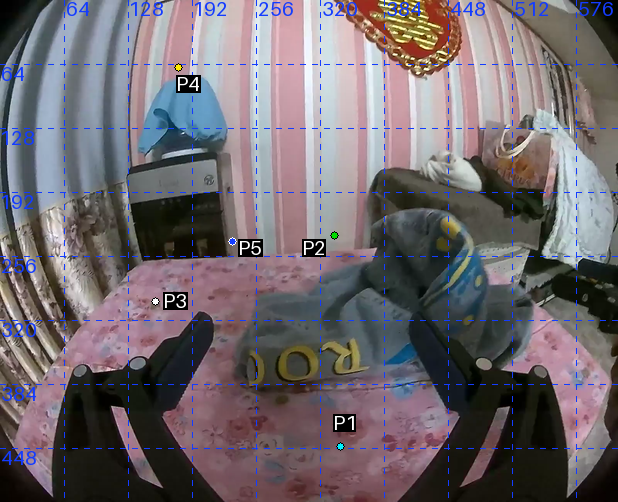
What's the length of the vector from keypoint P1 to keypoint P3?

Approx. 450 mm

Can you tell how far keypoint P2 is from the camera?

Approx. 1168 mm

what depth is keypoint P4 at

Approx. 735 mm

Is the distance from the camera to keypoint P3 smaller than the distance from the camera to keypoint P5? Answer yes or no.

Yes

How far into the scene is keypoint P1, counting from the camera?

Approx. 186 mm

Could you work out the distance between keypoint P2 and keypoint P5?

Approx. 499 mm

